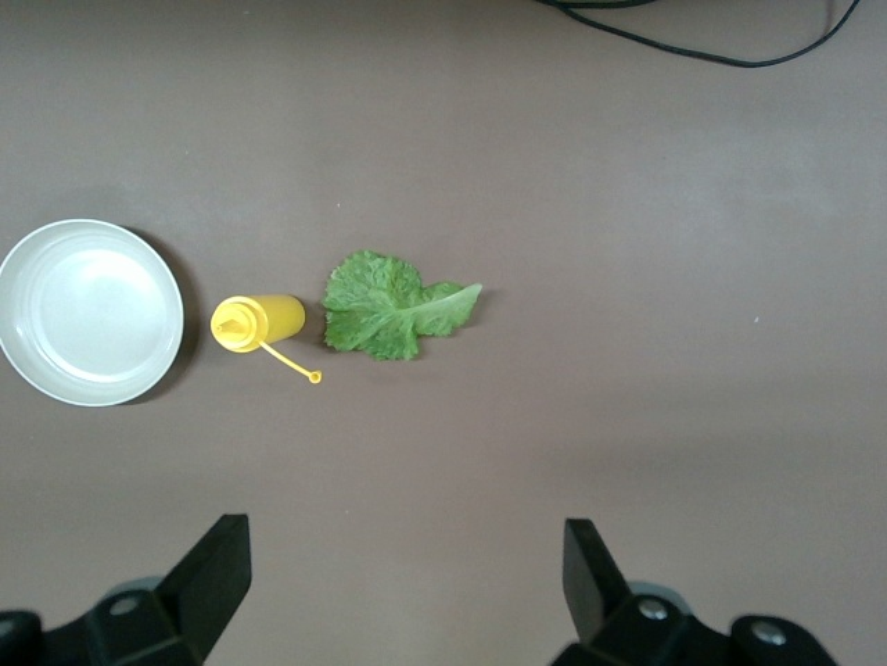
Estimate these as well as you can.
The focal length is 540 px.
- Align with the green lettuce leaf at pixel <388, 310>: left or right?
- Left.
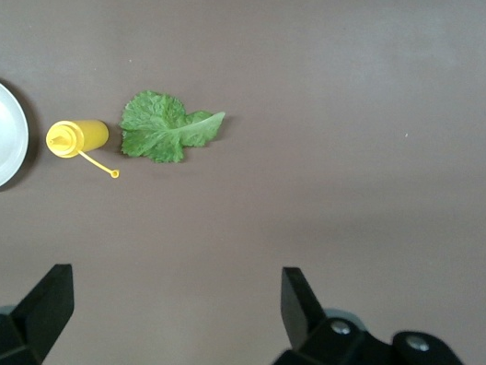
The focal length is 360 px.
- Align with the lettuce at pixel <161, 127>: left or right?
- Left.
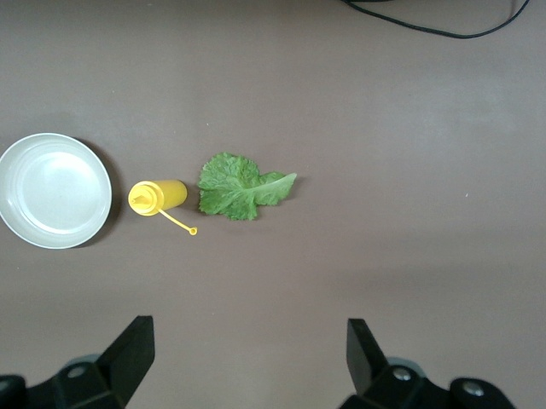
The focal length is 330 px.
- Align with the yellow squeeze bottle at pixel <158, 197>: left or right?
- Left.
